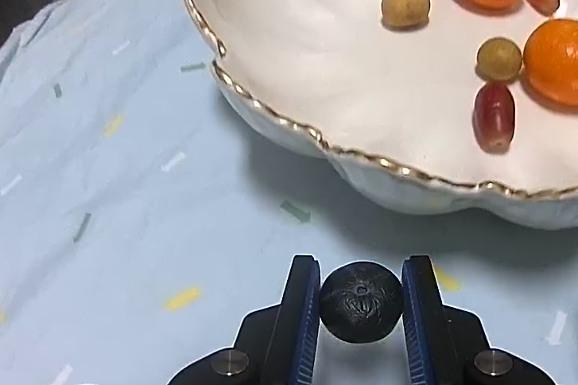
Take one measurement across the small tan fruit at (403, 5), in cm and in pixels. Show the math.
True size: about 2.7 cm
Endpoints: (381, 5), (429, 5)
Size in pixels = 429 - 381 = 48 px
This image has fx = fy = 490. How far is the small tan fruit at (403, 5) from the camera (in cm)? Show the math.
Depth = focal length * true size / size in pixels = 490 * 2.7 / 48 = 27.6 cm
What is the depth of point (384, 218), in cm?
20.0
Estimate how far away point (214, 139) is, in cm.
23.0
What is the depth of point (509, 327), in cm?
16.7
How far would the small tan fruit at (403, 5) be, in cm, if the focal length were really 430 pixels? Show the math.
Depth = focal length * true size / size in pixels = 430 * 2.7 / 48 = 24.2 cm
